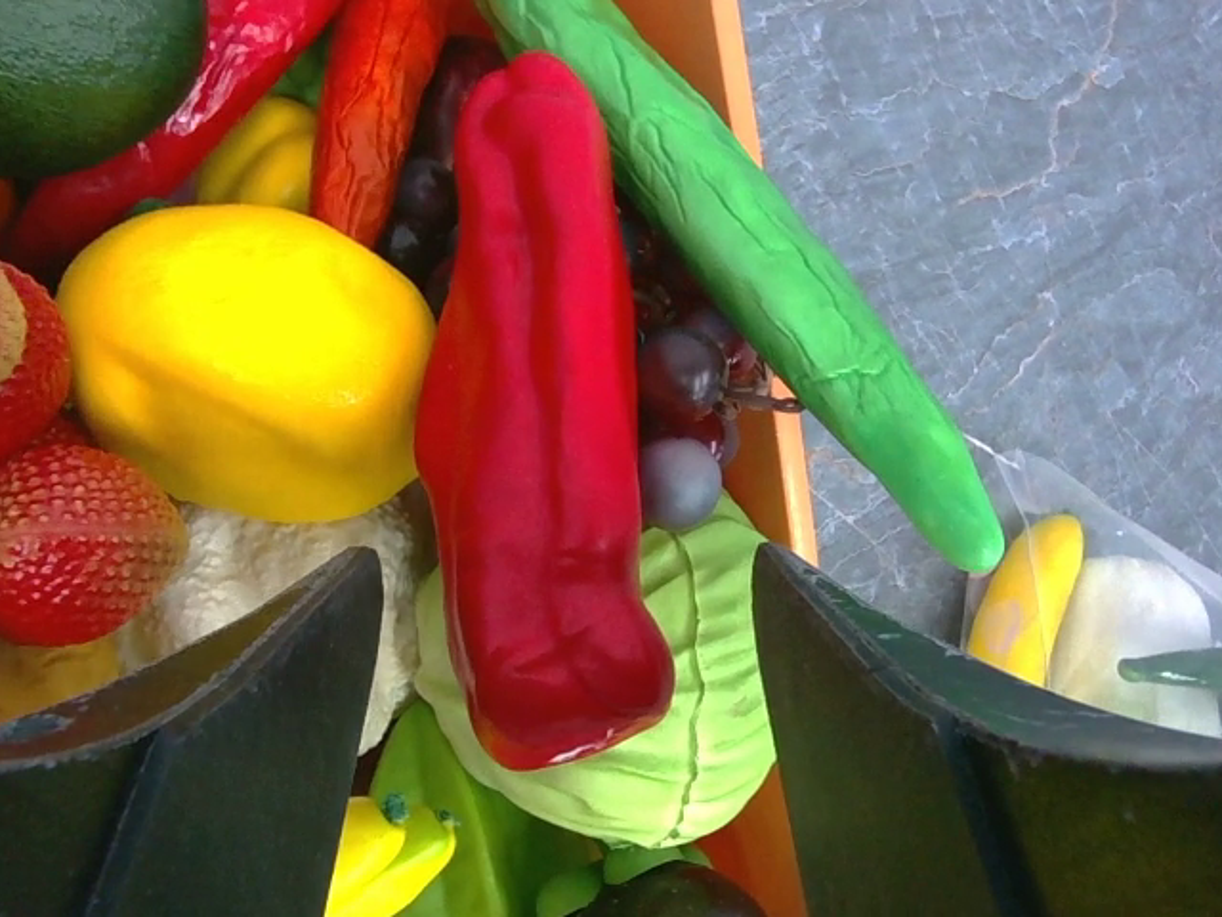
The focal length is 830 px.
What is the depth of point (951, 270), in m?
0.444
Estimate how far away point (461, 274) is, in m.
0.168
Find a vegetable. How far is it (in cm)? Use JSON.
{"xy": [524, 419], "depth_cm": 14.9}
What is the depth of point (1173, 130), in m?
0.504
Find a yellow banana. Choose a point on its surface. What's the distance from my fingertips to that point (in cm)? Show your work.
Where the fingertips would meet: at (563, 564), depth: about 14.9 cm
Yellow banana: at (1018, 612), depth: about 39.1 cm
Forward = object depth - fingertip depth = 39.1 - 14.9 = 24.2 cm
Right of the fingertips: about 21.3 cm
Down from the fingertips: about 5.3 cm
Straight-line distance = sqrt(forward^2 + right^2 + down^2) = sqrt(24.2^2 + 21.3^2 + 5.3^2) = 32.7 cm
